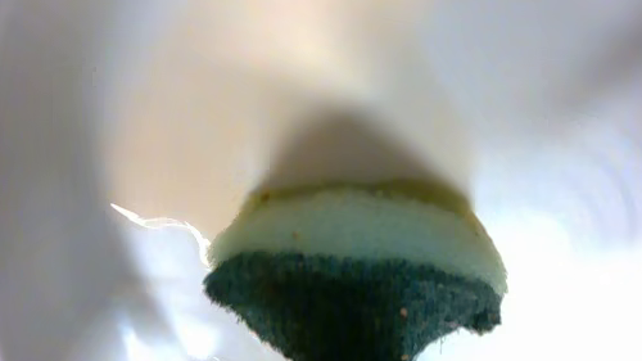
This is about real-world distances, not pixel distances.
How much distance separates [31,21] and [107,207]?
0.035 m

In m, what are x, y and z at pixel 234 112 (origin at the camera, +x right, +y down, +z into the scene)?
(-0.016, -0.013, 0.080)

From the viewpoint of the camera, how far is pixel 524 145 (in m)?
0.083

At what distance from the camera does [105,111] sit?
0.263 ft

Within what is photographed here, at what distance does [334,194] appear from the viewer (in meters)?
0.085

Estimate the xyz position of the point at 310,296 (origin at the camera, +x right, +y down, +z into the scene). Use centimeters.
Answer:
(-0.2, 2.0, 7.0)

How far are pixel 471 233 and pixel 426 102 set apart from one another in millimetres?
30

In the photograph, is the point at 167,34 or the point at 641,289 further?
the point at 641,289

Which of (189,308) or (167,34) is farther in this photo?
(189,308)

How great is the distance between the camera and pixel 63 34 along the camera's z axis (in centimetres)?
7.5

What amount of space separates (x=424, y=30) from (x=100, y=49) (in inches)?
2.24

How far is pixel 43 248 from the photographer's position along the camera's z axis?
0.091 meters

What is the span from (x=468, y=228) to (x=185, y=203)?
0.195 ft

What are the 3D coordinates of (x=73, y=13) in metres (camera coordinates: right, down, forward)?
(-0.041, -0.028, 0.074)

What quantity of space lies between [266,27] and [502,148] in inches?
2.02

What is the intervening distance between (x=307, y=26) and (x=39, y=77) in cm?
4.8

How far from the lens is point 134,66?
0.077m

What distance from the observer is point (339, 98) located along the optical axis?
7.9cm

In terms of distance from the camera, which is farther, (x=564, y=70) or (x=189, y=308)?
(x=189, y=308)

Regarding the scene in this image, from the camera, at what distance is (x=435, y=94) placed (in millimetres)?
79

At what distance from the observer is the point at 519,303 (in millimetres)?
98
